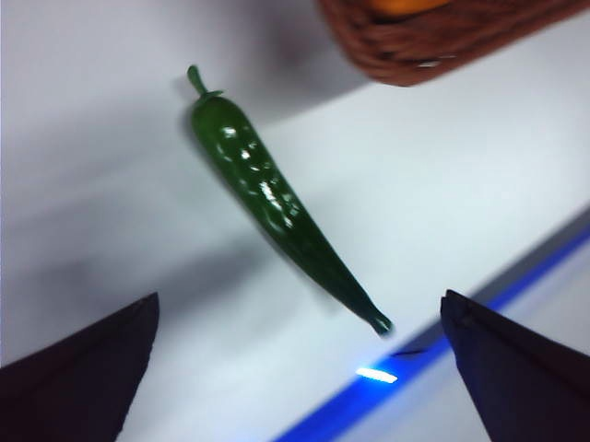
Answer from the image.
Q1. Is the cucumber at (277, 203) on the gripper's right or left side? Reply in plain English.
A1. Relative to my fingers, the cucumber at (277, 203) is on my left.

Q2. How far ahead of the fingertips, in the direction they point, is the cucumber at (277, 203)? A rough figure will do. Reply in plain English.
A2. The axial distance from the jaws to the cucumber at (277, 203) is 11 cm.

